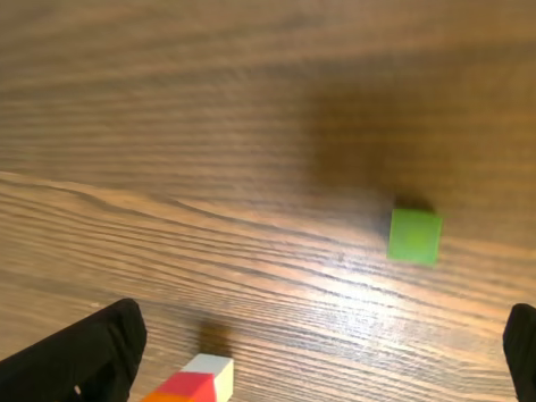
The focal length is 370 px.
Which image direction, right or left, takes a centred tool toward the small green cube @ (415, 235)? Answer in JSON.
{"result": "right"}
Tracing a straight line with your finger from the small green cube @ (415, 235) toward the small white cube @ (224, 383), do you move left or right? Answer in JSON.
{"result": "left"}
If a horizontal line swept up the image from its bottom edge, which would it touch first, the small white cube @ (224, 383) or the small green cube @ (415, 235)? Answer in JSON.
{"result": "the small white cube"}
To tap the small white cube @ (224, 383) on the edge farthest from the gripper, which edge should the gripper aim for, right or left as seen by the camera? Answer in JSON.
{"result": "left"}
